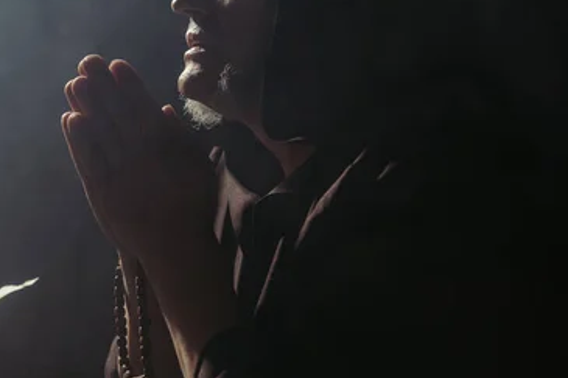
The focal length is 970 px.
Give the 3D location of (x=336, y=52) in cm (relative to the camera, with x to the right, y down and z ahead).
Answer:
(4, -12, 82)

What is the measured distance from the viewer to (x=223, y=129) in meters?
1.19

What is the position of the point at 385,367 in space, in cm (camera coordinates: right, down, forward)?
(7, 13, 71)

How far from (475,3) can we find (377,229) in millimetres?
292

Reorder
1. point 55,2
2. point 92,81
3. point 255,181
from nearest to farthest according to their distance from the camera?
point 92,81, point 255,181, point 55,2

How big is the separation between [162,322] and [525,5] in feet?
1.60

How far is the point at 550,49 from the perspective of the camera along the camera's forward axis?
98 cm

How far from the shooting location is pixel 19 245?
74.2 inches

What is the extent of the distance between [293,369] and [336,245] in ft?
0.33

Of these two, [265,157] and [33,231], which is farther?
[33,231]

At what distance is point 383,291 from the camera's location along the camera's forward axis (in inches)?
28.6

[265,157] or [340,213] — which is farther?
[265,157]

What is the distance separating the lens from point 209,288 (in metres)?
0.85

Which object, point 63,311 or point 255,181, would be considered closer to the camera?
point 255,181

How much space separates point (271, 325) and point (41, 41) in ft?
4.14

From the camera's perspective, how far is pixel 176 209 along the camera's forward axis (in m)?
0.88

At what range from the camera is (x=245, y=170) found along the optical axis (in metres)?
1.06

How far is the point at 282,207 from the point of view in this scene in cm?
85

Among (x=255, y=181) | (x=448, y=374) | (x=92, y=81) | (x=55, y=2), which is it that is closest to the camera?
(x=448, y=374)

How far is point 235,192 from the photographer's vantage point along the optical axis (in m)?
1.03

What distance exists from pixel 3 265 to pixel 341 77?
124cm

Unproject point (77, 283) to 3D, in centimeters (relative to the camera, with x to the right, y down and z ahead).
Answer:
(-41, 19, 192)

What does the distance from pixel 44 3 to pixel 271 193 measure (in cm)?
117
